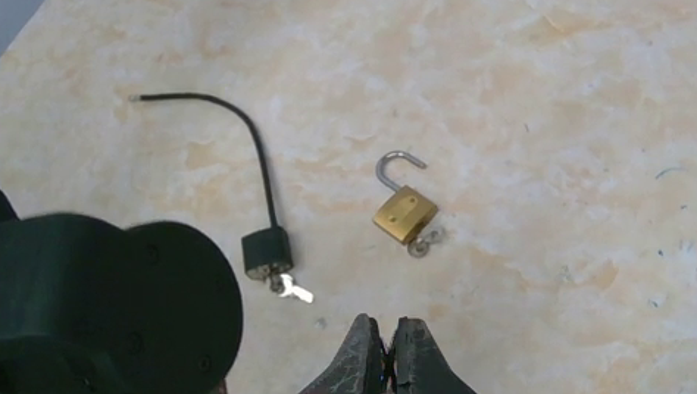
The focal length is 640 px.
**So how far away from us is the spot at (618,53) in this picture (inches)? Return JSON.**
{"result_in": 18.2}

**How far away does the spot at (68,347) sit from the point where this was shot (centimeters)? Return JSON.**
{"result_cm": 17.2}

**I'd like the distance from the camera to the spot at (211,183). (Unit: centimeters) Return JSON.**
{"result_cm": 54.7}

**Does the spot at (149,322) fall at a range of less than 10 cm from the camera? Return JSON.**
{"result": false}

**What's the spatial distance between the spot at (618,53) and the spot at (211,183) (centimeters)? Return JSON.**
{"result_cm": 33.9}

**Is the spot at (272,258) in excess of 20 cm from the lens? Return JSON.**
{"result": true}

